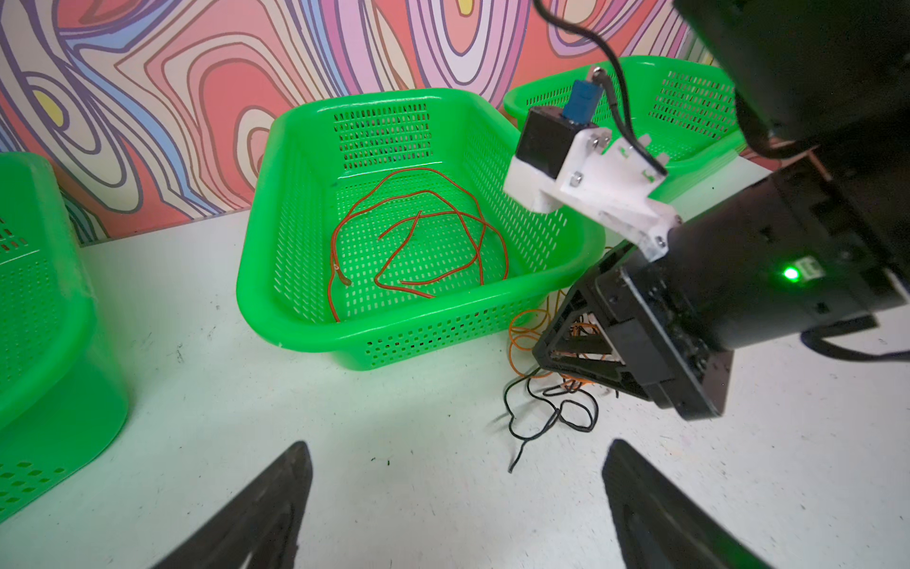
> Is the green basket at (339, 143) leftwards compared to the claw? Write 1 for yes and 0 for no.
1
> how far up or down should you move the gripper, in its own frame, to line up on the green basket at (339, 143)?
up 0.05m
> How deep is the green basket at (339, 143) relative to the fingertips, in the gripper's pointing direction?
0.41m
